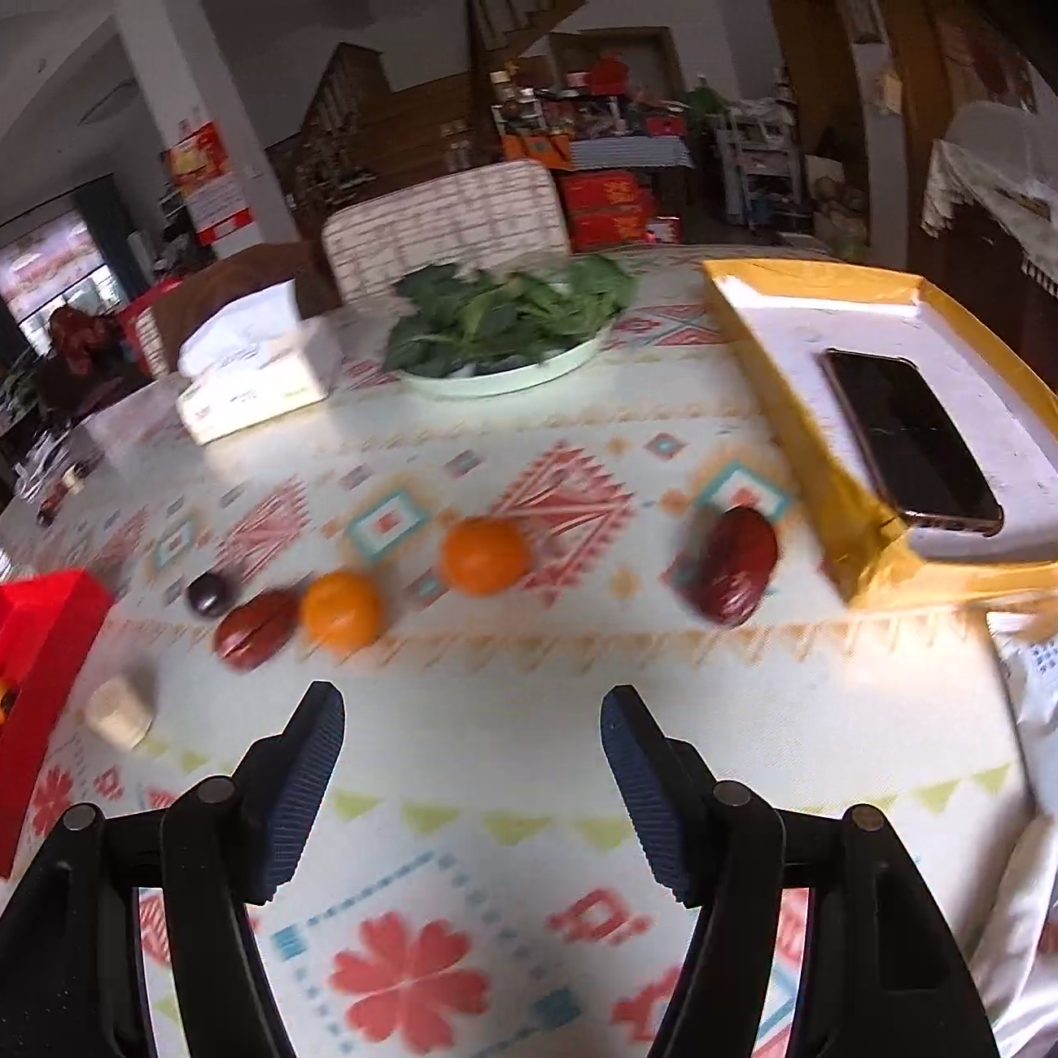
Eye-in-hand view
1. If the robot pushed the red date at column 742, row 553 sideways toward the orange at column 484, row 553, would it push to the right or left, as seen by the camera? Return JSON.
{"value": "left"}
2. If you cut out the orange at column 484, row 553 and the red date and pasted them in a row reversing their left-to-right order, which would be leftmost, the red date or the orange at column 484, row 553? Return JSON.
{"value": "the red date"}
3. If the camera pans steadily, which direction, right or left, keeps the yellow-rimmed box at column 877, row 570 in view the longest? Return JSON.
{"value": "right"}
